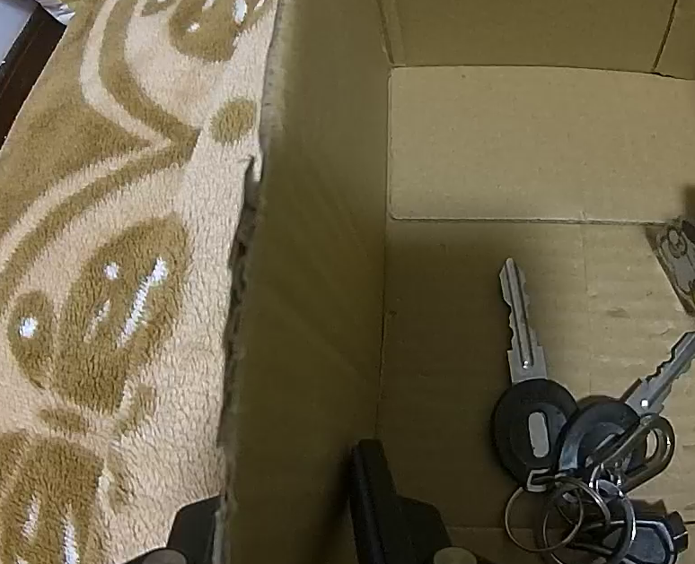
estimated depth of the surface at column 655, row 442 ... 14.9cm
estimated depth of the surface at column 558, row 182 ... 18.4cm
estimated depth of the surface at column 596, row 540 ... 13.6cm
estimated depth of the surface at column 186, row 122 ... 25.2cm
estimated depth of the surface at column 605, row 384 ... 16.0cm
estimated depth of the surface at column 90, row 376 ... 21.7cm
